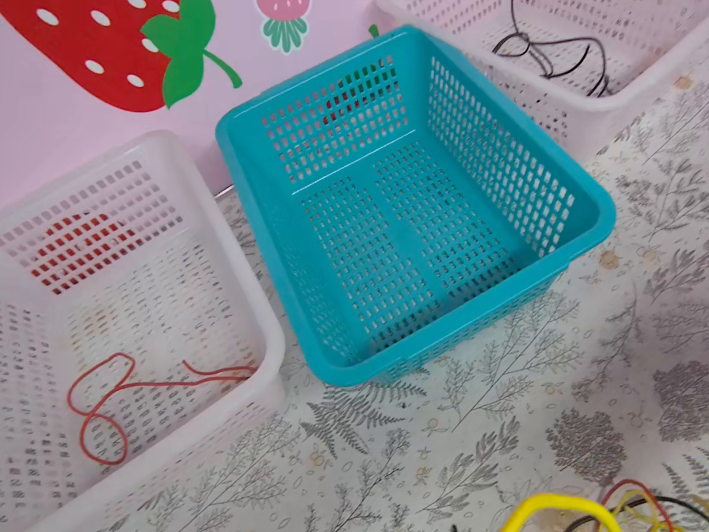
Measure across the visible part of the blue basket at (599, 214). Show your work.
Physical size ~ 26.2 cm
Edge pixels: (267, 264), (542, 129)
Size in the image = sqrt((542 - 267)**2 + (264 - 129)**2) = 306 px
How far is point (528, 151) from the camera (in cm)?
39.6
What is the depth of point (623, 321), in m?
0.41
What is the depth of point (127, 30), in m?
0.45
